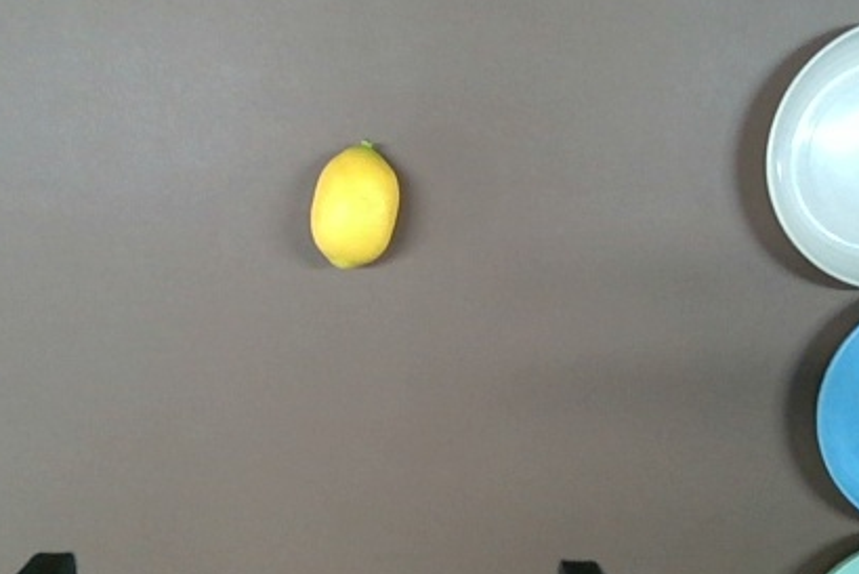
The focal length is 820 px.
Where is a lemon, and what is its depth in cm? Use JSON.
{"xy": [353, 205], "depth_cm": 57.2}
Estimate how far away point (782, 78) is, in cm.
60.2
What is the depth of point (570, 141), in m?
0.616
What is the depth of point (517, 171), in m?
0.620
